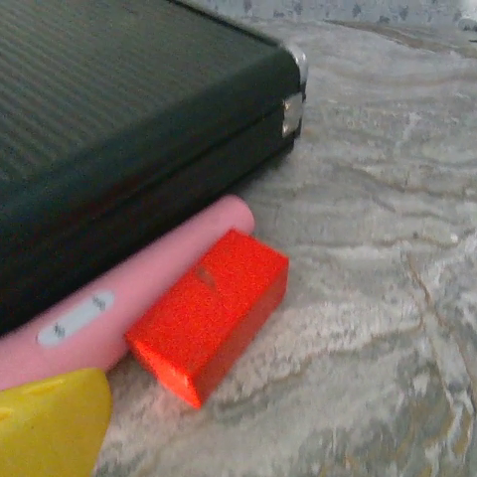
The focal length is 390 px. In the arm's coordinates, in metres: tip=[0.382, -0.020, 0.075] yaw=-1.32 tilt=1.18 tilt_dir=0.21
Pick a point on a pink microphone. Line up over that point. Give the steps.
Pink microphone: at (79, 333)
Spot straight below the gripper: (288, 449)
Offset right in the image ≈ -0.070 m
Offset up in the image ≈ 0.026 m
Image right, in the arm's axes = (cos(yaw), sin(yaw)) = (cos(-1.32), sin(-1.32)) = (0.248, -0.969)
Image up, in the arm's axes = (-sin(yaw), cos(yaw)) = (0.969, 0.248)
Move = offset right × image right + offset up × image up = -0.070 × (0.248, -0.969) + 0.026 × (0.969, 0.248) = (0.008, 0.074) m
Target = tip + move = (0.382, -0.020) + (0.008, 0.074) = (0.390, 0.054) m
Distance to move = √(0.008² + 0.074²) = 0.074 m
Lined up before moving (within 0.02 m)? 0.074 ≥ 0.02, so no
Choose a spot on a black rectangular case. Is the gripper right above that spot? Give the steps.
Black rectangular case: at (124, 109)
Spot straight below the gripper: (288, 449)
Offset right in the image ≈ -0.066 m
Offset up in the image ≈ 0.098 m
Image right, in the arm's axes = (cos(yaw), sin(yaw)) = (cos(-1.32), sin(-1.32)) = (0.248, -0.969)
Image up, in the arm's axes = (-sin(yaw), cos(yaw)) = (0.969, 0.248)
Move = offset right × image right + offset up × image up = -0.066 × (0.248, -0.969) + 0.098 × (0.969, 0.248) = (0.079, 0.088) m
Target = tip + move = (0.382, -0.020) + (0.079, 0.088) = (0.461, 0.068) m
Distance to move = √(0.079² + 0.088²) = 0.118 m
Lined up (within 0.02 m)? 0.118 ≥ 0.02, so no
